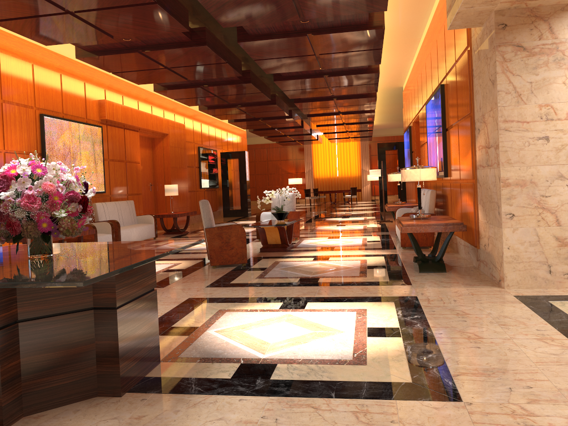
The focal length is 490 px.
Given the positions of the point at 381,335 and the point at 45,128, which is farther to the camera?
the point at 45,128

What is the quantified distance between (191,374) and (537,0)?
4.40 metres

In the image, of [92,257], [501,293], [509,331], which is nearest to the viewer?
[92,257]

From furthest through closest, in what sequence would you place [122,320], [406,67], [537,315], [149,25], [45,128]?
[406,67] → [45,128] → [149,25] → [537,315] → [122,320]

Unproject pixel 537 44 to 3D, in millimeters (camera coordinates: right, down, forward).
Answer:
(2446, -1441, 4747)

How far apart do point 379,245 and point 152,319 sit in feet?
19.7

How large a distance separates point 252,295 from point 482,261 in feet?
9.03

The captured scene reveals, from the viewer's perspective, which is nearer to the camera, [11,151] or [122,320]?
[122,320]

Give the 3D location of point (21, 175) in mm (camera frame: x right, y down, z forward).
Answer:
(-1516, -106, 2838)

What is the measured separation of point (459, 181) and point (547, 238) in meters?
2.20

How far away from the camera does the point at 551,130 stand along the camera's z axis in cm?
474

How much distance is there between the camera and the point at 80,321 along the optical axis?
2671mm

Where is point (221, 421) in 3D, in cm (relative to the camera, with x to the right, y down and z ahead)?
(-30, 110, 237)

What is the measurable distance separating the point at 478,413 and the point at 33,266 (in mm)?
2384

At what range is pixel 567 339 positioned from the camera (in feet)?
10.8

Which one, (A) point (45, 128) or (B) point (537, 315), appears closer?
(B) point (537, 315)

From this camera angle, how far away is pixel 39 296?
2557mm

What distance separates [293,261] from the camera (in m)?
7.21

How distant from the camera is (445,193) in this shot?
26.1 ft

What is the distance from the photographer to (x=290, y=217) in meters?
9.81

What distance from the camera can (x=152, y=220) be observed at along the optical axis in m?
11.4

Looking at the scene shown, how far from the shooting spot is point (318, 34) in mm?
7140

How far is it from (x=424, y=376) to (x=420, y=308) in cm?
154
